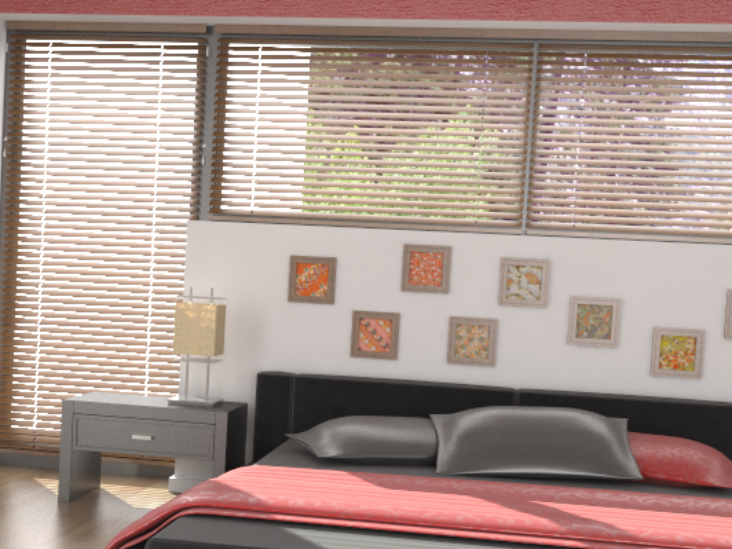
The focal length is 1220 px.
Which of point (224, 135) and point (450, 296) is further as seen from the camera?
point (224, 135)

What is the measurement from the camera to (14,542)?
4.12 meters

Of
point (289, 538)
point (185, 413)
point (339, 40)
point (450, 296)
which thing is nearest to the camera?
point (289, 538)

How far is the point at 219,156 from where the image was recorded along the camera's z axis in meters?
5.59

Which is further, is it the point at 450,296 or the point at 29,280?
the point at 29,280

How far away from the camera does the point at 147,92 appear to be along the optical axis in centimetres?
563

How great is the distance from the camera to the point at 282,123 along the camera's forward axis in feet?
18.4

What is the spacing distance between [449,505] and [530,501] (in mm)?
296

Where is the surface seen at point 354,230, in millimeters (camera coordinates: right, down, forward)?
(-52, -186, 5238)

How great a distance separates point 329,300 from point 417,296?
14.8 inches

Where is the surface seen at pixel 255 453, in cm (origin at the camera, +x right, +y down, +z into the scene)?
(-47, 75, 509)

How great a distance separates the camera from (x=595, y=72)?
5415 mm

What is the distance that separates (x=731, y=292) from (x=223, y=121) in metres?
2.34

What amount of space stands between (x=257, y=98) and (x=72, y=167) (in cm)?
93

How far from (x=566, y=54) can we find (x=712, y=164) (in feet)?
2.56

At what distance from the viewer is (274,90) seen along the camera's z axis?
5.56 m

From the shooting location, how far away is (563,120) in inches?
214

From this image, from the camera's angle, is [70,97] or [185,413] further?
[70,97]

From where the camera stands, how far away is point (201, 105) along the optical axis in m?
5.63

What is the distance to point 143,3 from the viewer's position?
215 inches

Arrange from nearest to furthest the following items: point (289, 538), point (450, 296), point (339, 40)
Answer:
1. point (289, 538)
2. point (450, 296)
3. point (339, 40)

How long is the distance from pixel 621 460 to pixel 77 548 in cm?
193

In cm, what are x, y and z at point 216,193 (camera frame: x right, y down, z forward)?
(-69, -37, 560)
